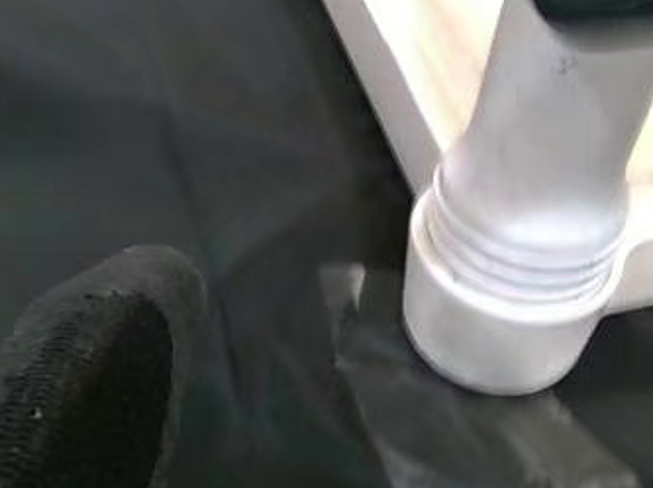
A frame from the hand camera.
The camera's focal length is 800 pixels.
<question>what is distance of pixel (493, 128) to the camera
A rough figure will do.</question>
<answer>The depth is 176 millimeters.</answer>
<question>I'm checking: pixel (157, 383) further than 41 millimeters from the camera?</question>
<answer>Yes</answer>
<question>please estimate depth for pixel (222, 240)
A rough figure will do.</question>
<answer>Close to 265 millimeters.</answer>
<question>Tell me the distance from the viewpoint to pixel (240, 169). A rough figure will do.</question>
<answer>Maybe 286 millimeters.</answer>
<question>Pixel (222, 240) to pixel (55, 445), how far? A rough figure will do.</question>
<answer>Around 197 millimeters.</answer>
